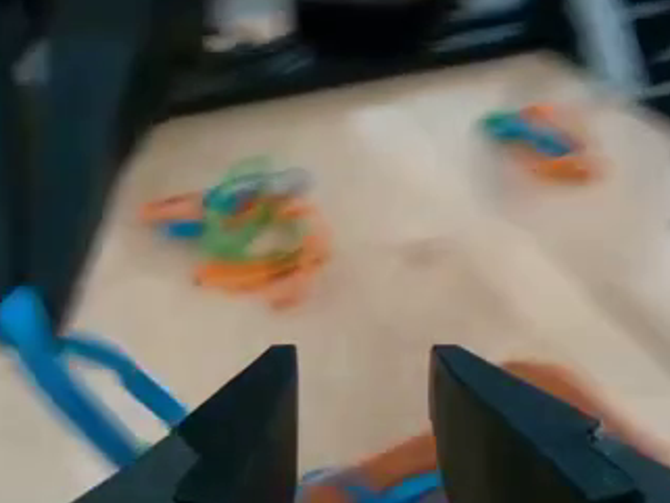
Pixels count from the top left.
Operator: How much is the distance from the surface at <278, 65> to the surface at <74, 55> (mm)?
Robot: 453
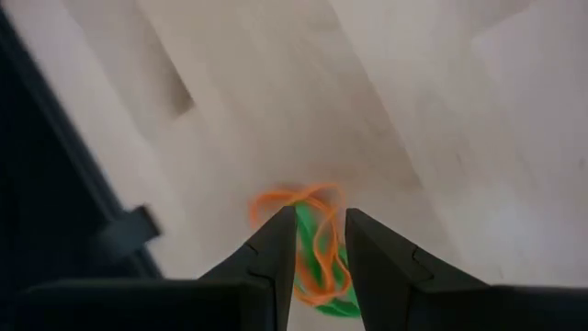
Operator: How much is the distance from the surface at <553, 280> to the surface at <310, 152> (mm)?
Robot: 136
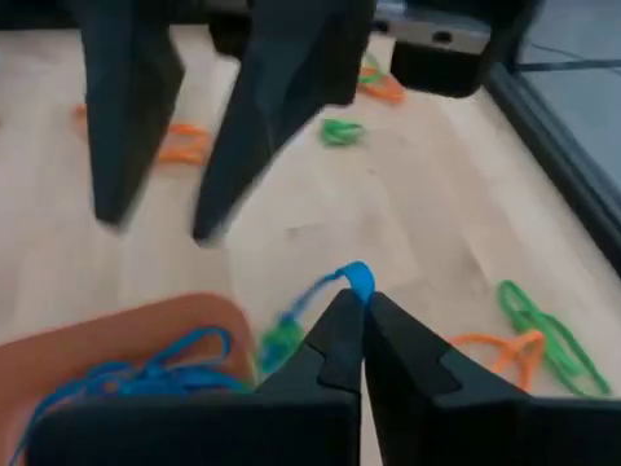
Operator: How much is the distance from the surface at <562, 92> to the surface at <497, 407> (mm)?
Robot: 2424
